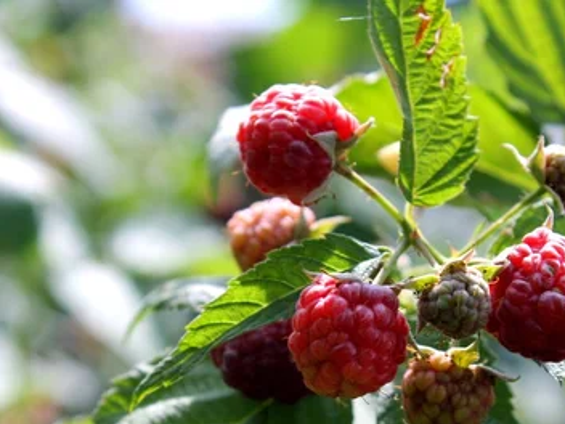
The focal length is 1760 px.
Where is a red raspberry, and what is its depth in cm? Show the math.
Pixel: (546, 299)
Edge pixels: (543, 227), (549, 360)
Apparent size = sqrt((549 - 543)**2 + (360 - 227)**2) = 133 px
Actual size ~ 2.0 cm
Distance from the camera = focal length * actual size / apparent size = 1760 * 2.0 / 133 = 26.5 cm
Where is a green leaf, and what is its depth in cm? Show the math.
Pixel: (257, 299)
Edge pixels: (138, 383), (350, 238)
Apparent size = sqrt((350 - 138)**2 + (383 - 238)**2) = 257 px
Actual size ~ 3.9 cm
Distance from the camera = focal length * actual size / apparent size = 1760 * 3.9 / 257 = 26.7 cm
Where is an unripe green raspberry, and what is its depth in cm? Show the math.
Pixel: (447, 395)
Edge pixels: (403, 389), (493, 400)
Apparent size = sqrt((493 - 403)**2 + (400 - 389)**2) = 91 px
Actual size ~ 1.4 cm
Distance from the camera = focal length * actual size / apparent size = 1760 * 1.4 / 91 = 27.1 cm
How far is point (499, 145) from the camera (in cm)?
33.7
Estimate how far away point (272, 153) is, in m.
0.275
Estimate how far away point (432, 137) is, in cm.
27.7
